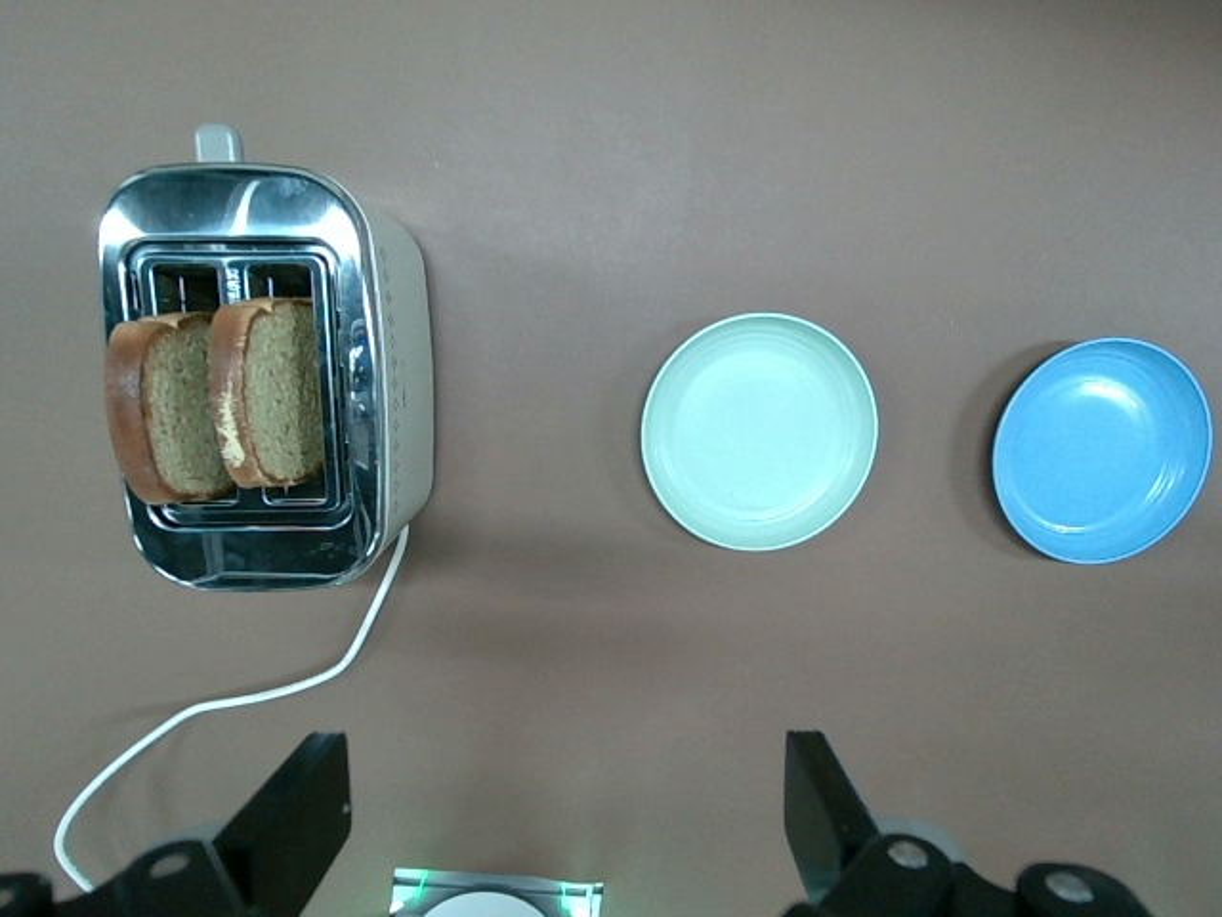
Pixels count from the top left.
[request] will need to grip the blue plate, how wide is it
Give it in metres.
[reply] From the image, the width of the blue plate is estimated at 0.195 m.
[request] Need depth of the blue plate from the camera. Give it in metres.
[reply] The depth of the blue plate is 0.649 m.
